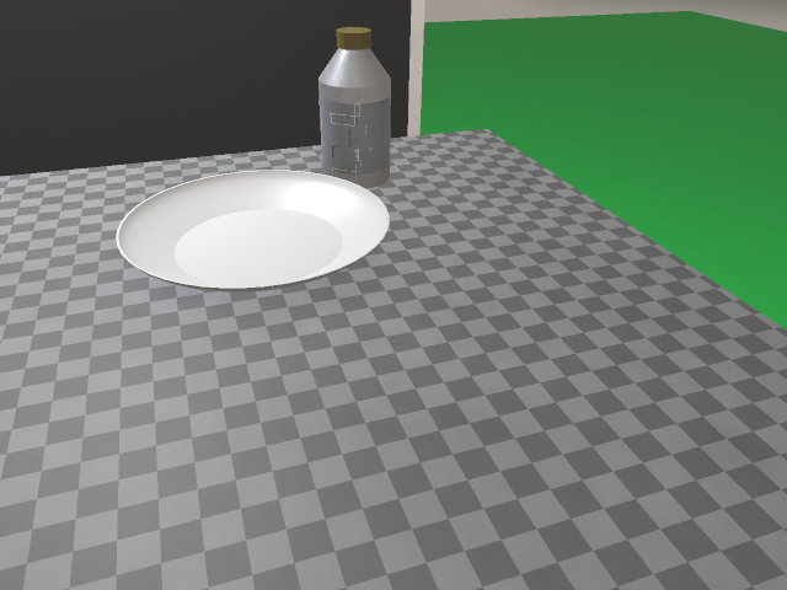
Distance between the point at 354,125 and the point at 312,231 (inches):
4.4
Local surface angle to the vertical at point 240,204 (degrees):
67
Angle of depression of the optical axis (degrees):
32
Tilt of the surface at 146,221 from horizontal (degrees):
33
